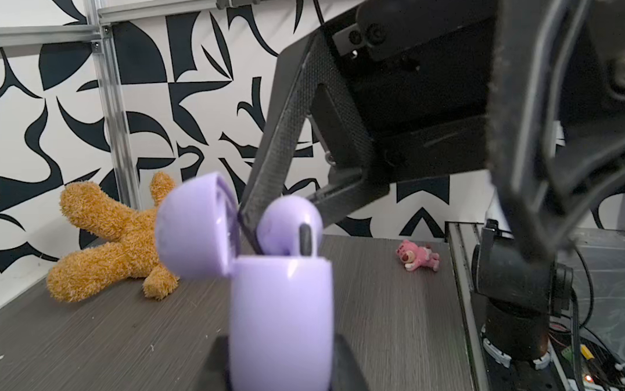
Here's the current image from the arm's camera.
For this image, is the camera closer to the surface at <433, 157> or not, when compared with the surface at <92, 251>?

yes

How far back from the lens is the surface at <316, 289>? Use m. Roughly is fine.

0.07m

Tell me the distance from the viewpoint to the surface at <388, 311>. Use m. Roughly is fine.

0.58m

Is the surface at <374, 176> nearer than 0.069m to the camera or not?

no

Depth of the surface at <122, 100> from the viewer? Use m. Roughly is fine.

0.88m

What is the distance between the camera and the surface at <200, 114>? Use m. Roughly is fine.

0.84m

